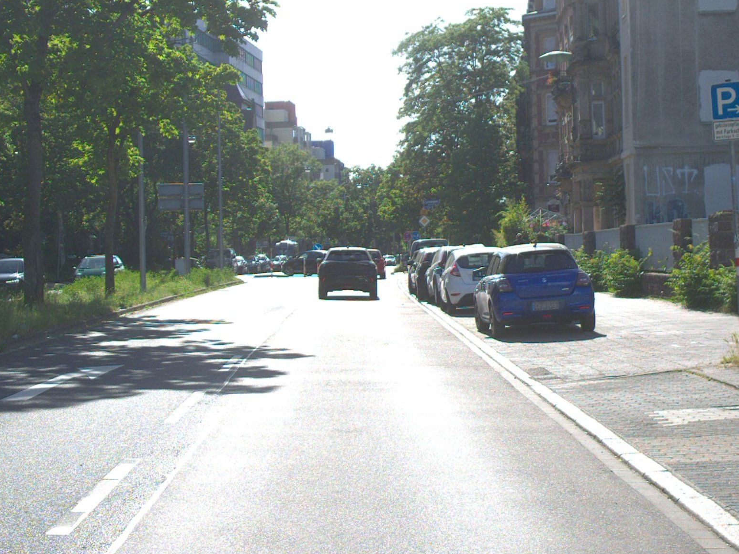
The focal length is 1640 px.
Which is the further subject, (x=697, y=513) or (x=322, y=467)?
(x=322, y=467)

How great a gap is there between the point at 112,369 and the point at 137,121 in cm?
2381

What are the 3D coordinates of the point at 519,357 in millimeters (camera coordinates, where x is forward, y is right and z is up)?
(22991, 2101, -1117)

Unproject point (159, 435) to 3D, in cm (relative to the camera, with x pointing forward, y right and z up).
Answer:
(1303, -167, -125)

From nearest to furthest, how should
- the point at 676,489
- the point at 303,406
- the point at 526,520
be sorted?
the point at 526,520, the point at 676,489, the point at 303,406

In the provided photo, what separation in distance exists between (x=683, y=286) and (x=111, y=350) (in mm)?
16403

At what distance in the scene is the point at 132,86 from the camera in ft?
124

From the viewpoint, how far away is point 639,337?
25088mm

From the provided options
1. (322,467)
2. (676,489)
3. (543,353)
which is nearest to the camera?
(676,489)

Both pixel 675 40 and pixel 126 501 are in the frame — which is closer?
pixel 126 501

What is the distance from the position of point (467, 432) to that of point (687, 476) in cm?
302

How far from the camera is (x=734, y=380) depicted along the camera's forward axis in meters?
17.3

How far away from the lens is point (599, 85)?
6188 centimetres

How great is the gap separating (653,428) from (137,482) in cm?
506

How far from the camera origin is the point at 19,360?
21793 millimetres

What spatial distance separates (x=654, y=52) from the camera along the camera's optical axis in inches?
2156

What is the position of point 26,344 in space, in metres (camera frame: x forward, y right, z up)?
(24.30, -5.08, -1.00)

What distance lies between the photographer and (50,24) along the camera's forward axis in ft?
99.6

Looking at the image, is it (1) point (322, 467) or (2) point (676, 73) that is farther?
(2) point (676, 73)

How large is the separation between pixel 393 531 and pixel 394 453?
11.5 feet

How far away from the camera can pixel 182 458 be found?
11.8 m

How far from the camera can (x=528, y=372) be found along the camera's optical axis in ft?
66.1

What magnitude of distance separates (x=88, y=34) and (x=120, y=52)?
201 centimetres
